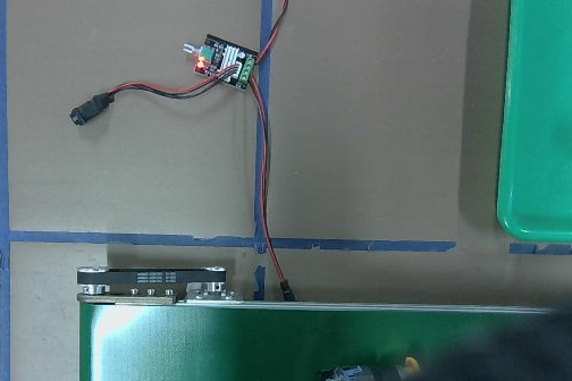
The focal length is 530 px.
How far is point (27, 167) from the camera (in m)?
0.49
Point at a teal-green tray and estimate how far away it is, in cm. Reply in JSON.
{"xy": [543, 136], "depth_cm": 48.9}
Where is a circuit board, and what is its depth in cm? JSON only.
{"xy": [219, 53], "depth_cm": 47.4}
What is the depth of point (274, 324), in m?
0.43
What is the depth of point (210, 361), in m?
0.43
